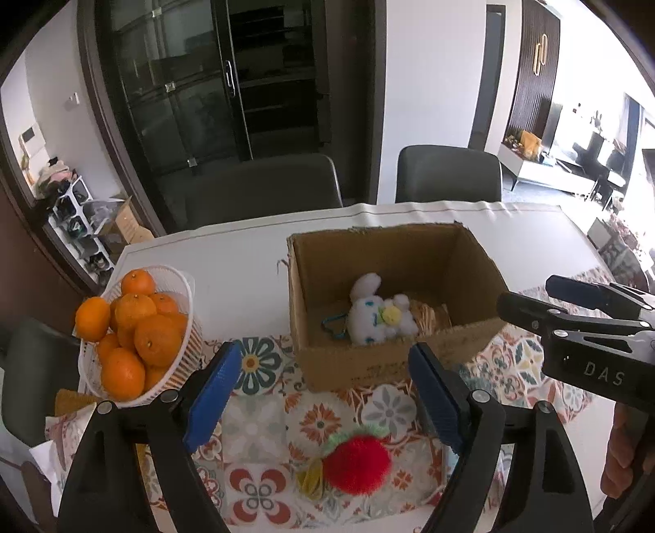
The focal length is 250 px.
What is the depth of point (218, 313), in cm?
40.5
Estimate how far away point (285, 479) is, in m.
0.244
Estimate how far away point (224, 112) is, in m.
1.054
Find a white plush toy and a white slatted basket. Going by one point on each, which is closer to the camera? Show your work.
White plush toy: at (373, 319), depth ≈ 31.9 cm
White slatted basket: at (171, 282), depth ≈ 38.7 cm
Depths: 31.9 < 38.7
Answer: white plush toy
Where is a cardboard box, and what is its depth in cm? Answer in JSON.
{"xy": [435, 263], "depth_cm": 34.5}
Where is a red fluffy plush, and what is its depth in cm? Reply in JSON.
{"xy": [358, 467], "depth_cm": 20.7}
